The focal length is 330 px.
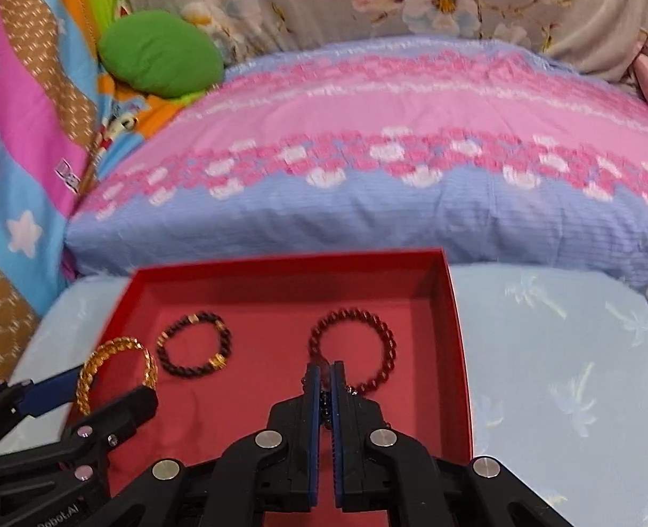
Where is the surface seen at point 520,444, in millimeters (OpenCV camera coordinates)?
(115, 102, 145)

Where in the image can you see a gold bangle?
[148,360]

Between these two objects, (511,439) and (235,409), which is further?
(235,409)

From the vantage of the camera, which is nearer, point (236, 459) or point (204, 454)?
point (236, 459)

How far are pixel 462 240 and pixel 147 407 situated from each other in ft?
0.852

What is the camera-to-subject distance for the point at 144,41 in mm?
567

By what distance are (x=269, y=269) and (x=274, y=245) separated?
3.31 inches

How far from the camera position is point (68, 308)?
31.5cm

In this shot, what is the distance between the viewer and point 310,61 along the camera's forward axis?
754mm

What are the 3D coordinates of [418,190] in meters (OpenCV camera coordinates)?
(0.082, -0.065, 0.278)

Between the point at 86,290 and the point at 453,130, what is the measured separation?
489 millimetres

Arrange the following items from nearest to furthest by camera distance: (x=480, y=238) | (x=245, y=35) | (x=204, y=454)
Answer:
1. (x=204, y=454)
2. (x=480, y=238)
3. (x=245, y=35)

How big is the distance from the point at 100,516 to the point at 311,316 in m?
0.207

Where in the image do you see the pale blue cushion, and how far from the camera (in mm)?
(563,388), 161 mm

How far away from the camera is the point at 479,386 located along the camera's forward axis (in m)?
0.178

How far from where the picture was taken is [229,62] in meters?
0.860

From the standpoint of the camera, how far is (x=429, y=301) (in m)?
0.231

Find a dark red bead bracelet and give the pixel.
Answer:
(390, 345)

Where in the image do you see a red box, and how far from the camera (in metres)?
(458, 339), 0.154 metres

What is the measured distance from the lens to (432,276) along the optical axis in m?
0.215

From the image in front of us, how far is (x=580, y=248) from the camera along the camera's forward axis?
23.5 cm
